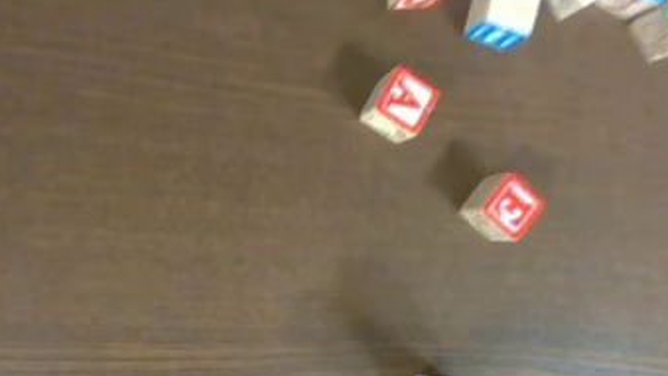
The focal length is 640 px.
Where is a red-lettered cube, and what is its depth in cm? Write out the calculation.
Location: (501, 211)
Endpoints: (480, 185), (527, 232)
Size in pixels = √((527 - 480)² + (232 - 185)²) = 66 px
Actual size ≈ 3.9 cm
Distance from the camera = focal length × actual size / size in pixels = 640 × 3.9 / 66 = 37.8 cm
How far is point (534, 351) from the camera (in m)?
0.414
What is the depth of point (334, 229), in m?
0.390
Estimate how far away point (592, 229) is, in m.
0.419
